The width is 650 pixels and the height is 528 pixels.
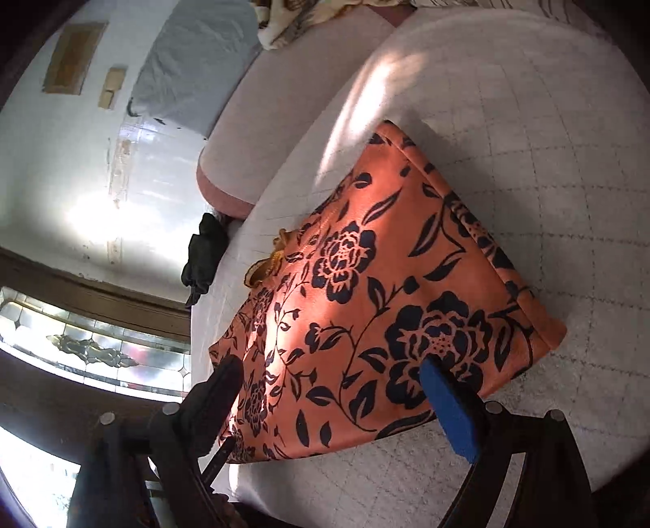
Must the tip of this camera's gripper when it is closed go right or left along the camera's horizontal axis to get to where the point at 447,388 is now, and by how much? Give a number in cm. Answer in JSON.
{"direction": "right", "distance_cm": 4.4}

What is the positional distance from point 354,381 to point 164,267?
138.2 centimetres

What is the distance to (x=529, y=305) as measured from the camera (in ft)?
0.296

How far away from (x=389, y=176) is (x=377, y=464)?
23.7 centimetres

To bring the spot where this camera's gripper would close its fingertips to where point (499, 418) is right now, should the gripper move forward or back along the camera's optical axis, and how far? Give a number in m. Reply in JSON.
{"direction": "back", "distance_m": 0.068}

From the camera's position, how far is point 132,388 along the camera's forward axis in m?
0.862

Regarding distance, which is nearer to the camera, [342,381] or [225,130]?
[342,381]

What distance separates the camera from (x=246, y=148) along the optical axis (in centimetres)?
54.4

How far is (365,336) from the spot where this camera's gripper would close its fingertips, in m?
0.048

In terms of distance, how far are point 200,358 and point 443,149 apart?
0.810 m

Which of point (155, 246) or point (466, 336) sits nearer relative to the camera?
point (466, 336)

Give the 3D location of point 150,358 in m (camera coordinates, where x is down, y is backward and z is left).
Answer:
(0.379, -1.016, 0.928)

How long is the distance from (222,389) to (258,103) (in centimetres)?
62.5

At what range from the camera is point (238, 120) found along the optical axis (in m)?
0.500

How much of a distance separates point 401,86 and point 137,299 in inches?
59.51

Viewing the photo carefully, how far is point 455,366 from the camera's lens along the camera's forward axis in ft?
0.394

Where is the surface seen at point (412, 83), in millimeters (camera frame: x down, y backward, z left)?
(-262, -232, -107)

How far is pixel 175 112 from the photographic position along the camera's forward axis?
0.515m

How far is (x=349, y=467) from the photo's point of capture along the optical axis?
6.79 inches

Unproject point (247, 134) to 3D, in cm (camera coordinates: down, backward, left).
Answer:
(-38.0, -51.9, 20.6)

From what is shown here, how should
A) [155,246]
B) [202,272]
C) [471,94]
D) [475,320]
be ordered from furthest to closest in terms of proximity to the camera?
[155,246]
[202,272]
[471,94]
[475,320]

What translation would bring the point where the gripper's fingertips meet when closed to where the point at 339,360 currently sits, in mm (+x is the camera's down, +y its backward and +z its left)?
(19, -53, -7)

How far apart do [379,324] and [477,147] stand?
164mm

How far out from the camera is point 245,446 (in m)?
0.276

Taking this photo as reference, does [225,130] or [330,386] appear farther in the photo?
[225,130]

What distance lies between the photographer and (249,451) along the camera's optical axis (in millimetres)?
260

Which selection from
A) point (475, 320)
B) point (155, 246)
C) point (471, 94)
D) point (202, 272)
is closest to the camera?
point (475, 320)
